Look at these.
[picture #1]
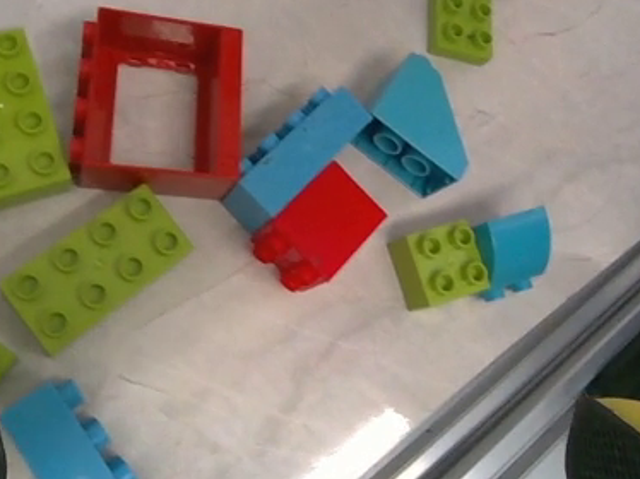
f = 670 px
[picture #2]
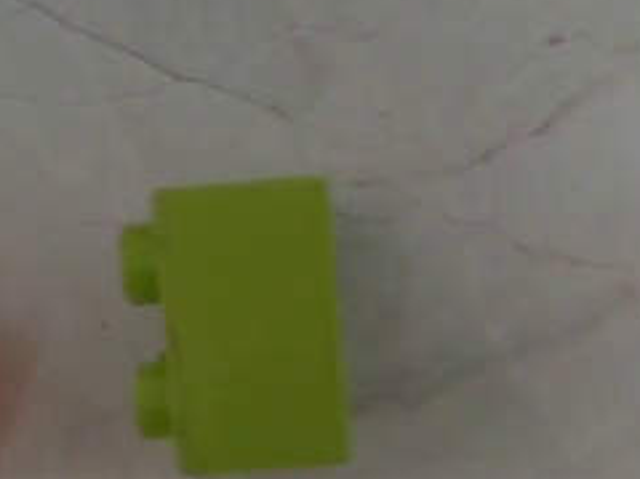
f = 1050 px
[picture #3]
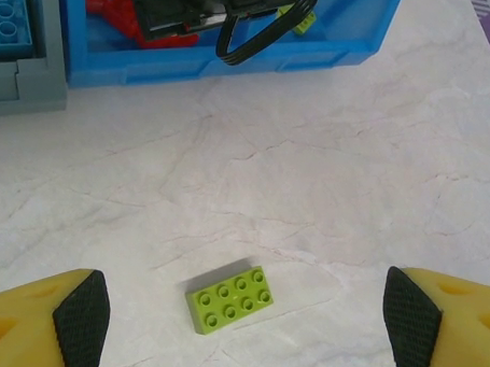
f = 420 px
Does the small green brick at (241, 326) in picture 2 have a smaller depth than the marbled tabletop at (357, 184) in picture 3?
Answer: yes
